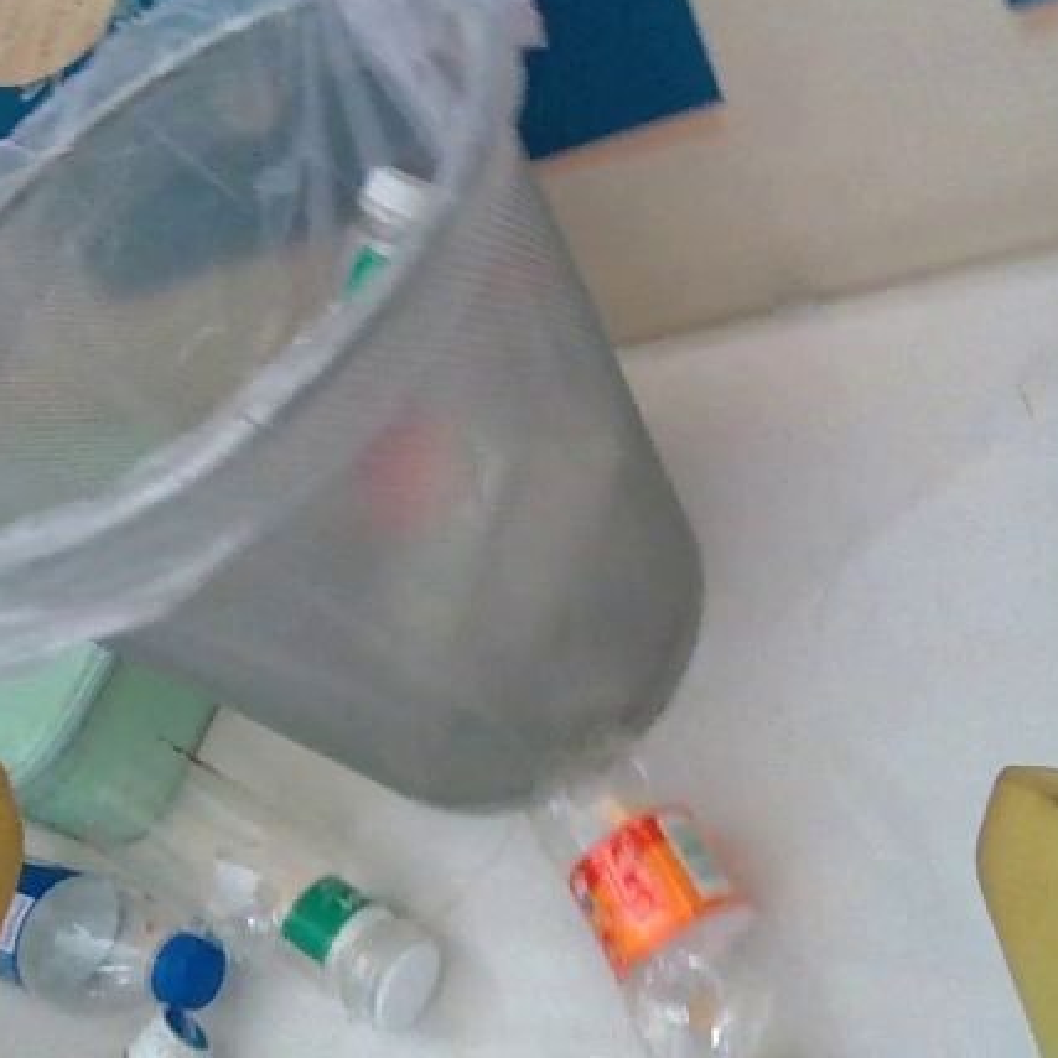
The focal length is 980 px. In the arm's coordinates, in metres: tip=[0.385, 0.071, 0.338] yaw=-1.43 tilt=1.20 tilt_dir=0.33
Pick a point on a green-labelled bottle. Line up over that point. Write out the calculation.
Green-labelled bottle: pixel (345, 937)
Spot straight below the gripper: below the image
Error right in the image ≈ -0.203 m
Error up in the image ≈ 0.069 m
Image right, in the arm's axes = (cos(yaw), sin(yaw)) = (cos(-1.43), sin(-1.43)) = (0.140, -0.990)
Image up, in the arm's axes = (-sin(yaw), cos(yaw)) = (0.990, 0.140)
Move = error right · image right + error up · image up = -0.203 · (0.140, -0.990) + 0.069 · (0.990, 0.140) = (0.040, 0.211) m
New position = tip + move = (0.385, 0.071) + (0.040, 0.211) = (0.425, 0.282) m
Length of the move = √(0.040² + 0.211²) = 0.215 m
Lined up before the move (within 0.02 m)? 0.215 ≥ 0.02, so no
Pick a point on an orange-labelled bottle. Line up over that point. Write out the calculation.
Orange-labelled bottle: pixel (652, 895)
Spot straight below the gripper: below the image
Error right in the image ≈ -0.067 m
Error up in the image ≈ 0.067 m
Image right, in the arm's axes = (cos(yaw), sin(yaw)) = (cos(-1.43), sin(-1.43)) = (0.140, -0.990)
Image up, in the arm's axes = (-sin(yaw), cos(yaw)) = (0.990, 0.140)
Move = error right · image right + error up · image up = -0.067 · (0.140, -0.990) + 0.067 · (0.990, 0.140) = (0.057, 0.076) m
New position = tip + move = (0.385, 0.071) + (0.057, 0.076) = (0.442, 0.147) m
Length of the move = √(0.057² + 0.076²) = 0.095 m
Lined up before the move (within 0.02 m)? 0.095 ≥ 0.02, so no
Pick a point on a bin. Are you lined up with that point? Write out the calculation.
Bin: pixel (271, 439)
Spot straight below the gripper: below the image
Error right in the image ≈ -0.084 m
Error up in the image ≈ 0.118 m
Image right, in the arm's axes = (cos(yaw), sin(yaw)) = (cos(-1.43), sin(-1.43)) = (0.140, -0.990)
Image up, in the arm's axes = (-sin(yaw), cos(yaw)) = (0.990, 0.140)
Move = error right · image right + error up · image up = -0.084 · (0.140, -0.990) + 0.118 · (0.990, 0.140) = (0.105, 0.100) m
New position = tip + move = (0.385, 0.071) + (0.105, 0.100) = (0.490, 0.171) m
Length of the move = √(0.105² + 0.100²) = 0.145 m
Lined up (within 0.02 m)? 0.145 ≥ 0.02, so no
